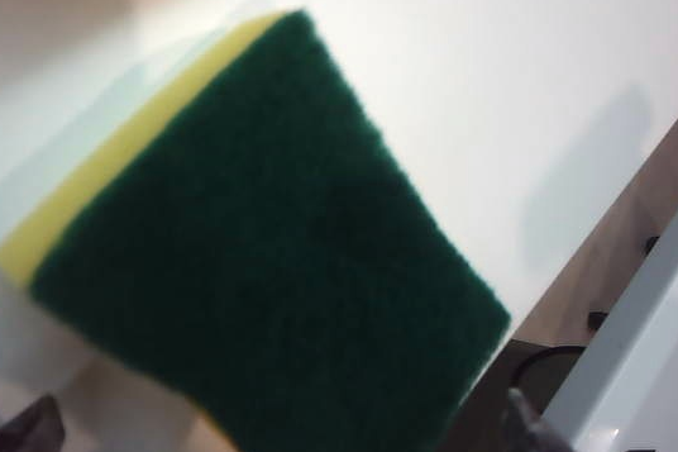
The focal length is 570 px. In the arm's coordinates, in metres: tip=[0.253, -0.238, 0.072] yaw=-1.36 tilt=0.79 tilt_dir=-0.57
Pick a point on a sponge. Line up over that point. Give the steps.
Sponge: at (265, 288)
Where the gripper would land: (238, 390)
Error right in the image ≈ 0.004 m
Error up in the image ≈ 0.020 m
Image right, in the arm's axes = (cos(yaw), sin(yaw)) = (cos(-1.36), sin(-1.36)) = (0.209, -0.978)
Image up, in the arm's axes = (-sin(yaw), cos(yaw)) = (0.978, 0.209)
Move = error right · image right + error up · image up = 0.004 · (0.209, -0.978) + 0.020 · (0.978, 0.209) = (0.020, 0.000) m
Target = tip + move = (0.253, -0.238) + (0.020, 0.000) = (0.273, -0.238) m
Distance to move = √(0.020² + 0.000²) = 0.02000 m
Lined up to begin with (within 0.02 m)? 0.02000 ≥ 0.02, so no
